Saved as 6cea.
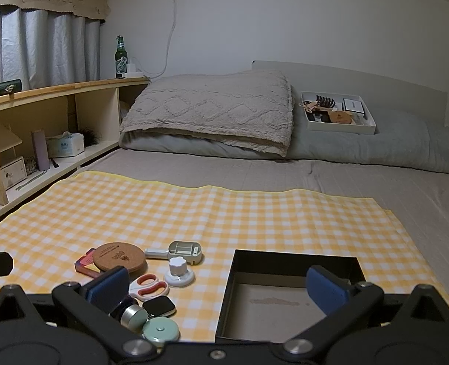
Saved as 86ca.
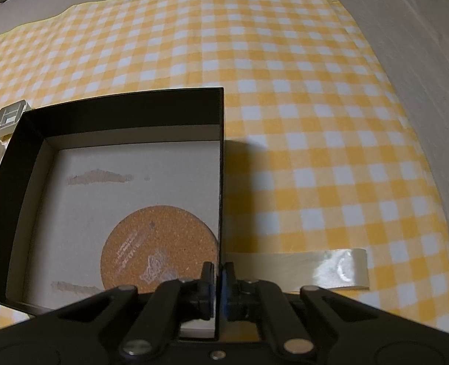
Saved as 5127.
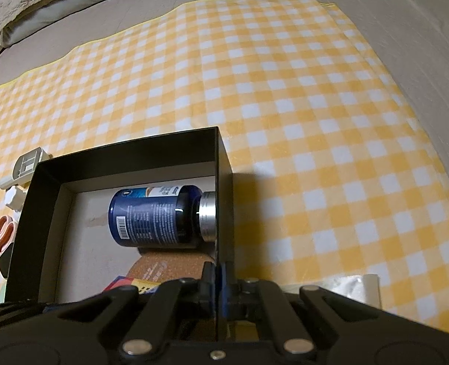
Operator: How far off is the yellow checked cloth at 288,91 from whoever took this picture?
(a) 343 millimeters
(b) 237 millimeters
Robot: a
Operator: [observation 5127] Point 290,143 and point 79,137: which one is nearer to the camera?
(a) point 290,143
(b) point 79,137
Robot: a
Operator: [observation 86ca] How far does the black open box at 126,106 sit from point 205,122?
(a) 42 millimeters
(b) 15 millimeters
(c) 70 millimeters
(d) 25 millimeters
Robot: c
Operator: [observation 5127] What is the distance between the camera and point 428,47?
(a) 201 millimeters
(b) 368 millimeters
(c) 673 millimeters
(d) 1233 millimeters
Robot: b
